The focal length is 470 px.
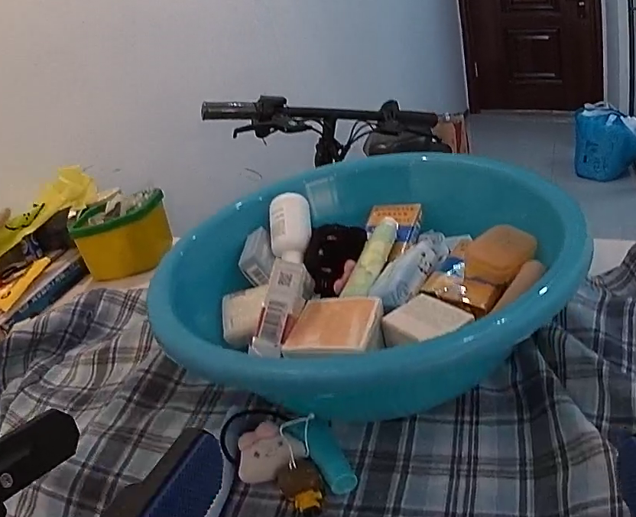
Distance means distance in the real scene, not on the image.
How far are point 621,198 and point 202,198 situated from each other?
2.02 m

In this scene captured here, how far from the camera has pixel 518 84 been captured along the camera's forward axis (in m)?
3.60

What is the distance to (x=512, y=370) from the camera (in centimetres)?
30.9

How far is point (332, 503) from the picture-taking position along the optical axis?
0.850 ft

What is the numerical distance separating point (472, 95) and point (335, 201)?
3.85 metres

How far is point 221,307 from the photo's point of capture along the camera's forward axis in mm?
415

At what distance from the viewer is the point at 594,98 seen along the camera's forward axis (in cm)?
331.9

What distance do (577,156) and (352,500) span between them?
8.674 feet

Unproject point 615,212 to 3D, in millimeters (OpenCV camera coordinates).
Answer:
(1405, -250, 1924)

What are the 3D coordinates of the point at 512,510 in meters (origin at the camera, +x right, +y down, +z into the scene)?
(0.105, 0.142, 0.221)

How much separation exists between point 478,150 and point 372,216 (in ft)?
9.22

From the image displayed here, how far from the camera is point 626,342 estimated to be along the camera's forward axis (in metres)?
0.30

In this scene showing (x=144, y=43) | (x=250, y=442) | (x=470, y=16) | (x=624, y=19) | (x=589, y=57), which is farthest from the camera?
(x=470, y=16)

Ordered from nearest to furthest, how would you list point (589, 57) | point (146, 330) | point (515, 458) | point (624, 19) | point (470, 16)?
point (515, 458)
point (146, 330)
point (624, 19)
point (589, 57)
point (470, 16)

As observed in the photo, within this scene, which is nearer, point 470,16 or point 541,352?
point 541,352

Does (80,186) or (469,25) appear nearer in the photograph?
(80,186)

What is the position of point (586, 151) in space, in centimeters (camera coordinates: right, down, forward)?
(146.0, -62.9, 226.8)

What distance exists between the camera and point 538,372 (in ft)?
0.92

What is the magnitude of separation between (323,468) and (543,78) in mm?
4059

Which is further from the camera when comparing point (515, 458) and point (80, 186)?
point (80, 186)

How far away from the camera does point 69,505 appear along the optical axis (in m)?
0.27

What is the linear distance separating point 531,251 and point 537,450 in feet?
0.53

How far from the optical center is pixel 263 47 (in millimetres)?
1384
